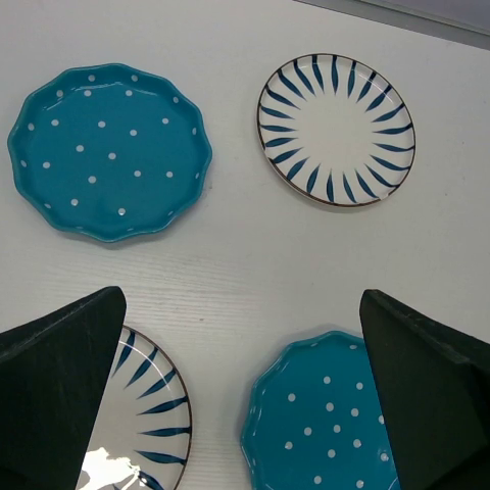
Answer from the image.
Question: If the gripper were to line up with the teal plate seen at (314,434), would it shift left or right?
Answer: right

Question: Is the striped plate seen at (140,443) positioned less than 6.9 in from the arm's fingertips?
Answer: no

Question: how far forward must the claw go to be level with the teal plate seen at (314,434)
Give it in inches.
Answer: 1.1 in

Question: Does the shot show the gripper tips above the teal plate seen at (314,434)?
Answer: yes

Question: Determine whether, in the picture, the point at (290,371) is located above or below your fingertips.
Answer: below

